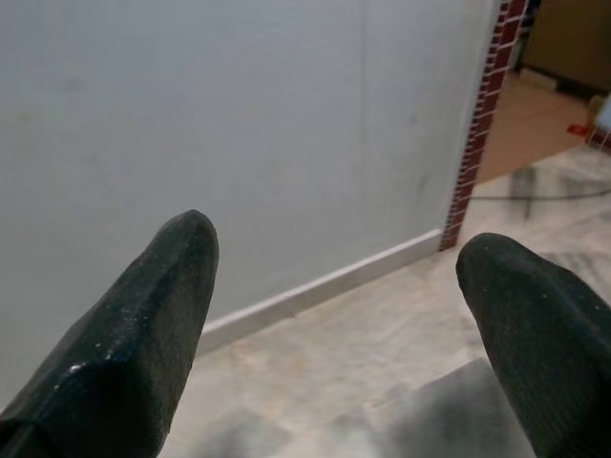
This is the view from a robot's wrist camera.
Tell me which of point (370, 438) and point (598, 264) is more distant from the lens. point (598, 264)
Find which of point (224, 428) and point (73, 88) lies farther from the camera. point (224, 428)
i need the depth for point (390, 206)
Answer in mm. 945
